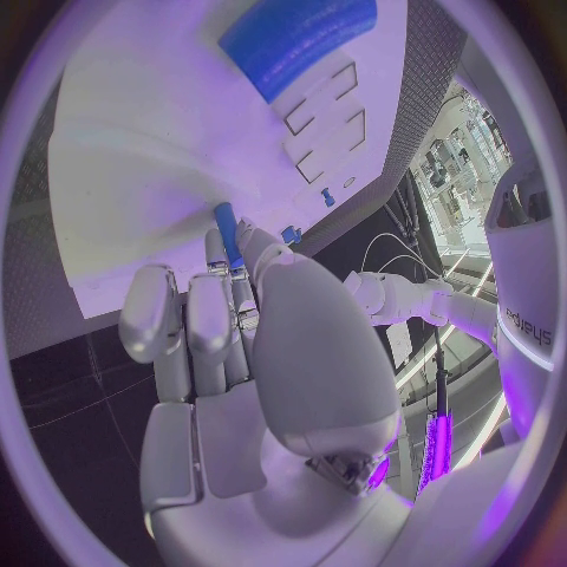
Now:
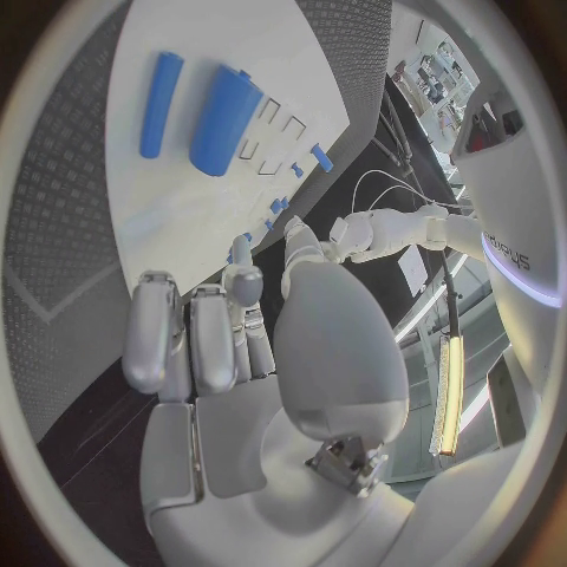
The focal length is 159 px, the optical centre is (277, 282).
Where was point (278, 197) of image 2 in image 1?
[293, 224]
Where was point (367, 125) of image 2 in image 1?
[389, 186]
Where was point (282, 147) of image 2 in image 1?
[335, 147]
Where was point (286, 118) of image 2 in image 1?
[356, 108]
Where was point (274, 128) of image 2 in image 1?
[340, 110]
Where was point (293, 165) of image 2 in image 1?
[324, 191]
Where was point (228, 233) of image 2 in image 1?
hidden
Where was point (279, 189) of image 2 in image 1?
[297, 215]
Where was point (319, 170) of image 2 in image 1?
[335, 215]
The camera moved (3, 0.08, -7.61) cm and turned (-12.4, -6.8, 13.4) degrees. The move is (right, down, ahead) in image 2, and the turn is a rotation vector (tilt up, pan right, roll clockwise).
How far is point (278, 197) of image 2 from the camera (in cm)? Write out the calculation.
In image 1: (293, 224)
Lens distortion: too large to triangulate
Estimated depth ~ 32.1 cm
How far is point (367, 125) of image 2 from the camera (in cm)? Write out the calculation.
In image 1: (389, 186)
Lens distortion: too large to triangulate
Estimated depth ~ 34.3 cm
